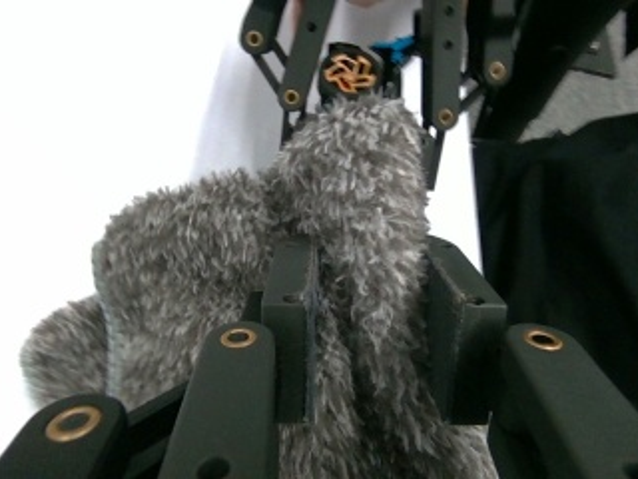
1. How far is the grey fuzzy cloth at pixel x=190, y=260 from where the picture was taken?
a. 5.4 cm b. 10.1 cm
b
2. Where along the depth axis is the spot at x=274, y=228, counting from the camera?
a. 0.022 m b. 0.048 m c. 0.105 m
c
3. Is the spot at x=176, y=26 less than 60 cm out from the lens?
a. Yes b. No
a
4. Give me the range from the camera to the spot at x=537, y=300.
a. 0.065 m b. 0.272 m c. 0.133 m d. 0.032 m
b
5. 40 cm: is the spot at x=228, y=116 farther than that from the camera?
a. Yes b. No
b
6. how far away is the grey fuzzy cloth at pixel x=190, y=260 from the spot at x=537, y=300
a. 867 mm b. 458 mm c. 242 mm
c
